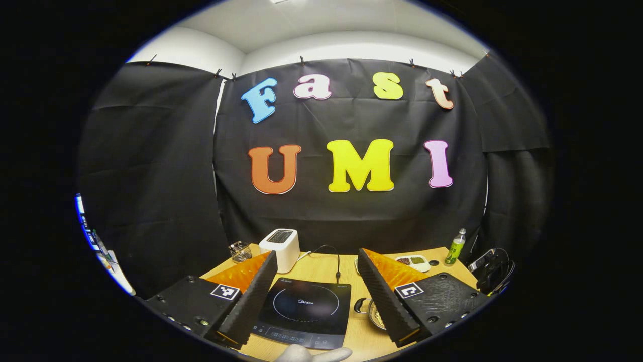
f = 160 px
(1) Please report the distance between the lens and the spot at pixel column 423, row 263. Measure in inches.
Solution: 19.6
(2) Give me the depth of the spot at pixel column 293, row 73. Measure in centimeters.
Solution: 76.3
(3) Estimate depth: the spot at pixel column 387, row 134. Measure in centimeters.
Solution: 72.5
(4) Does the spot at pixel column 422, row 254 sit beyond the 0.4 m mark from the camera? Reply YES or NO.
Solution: YES
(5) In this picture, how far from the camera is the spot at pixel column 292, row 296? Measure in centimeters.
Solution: 36.8
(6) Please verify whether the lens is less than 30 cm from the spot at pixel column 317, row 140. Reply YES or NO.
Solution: NO
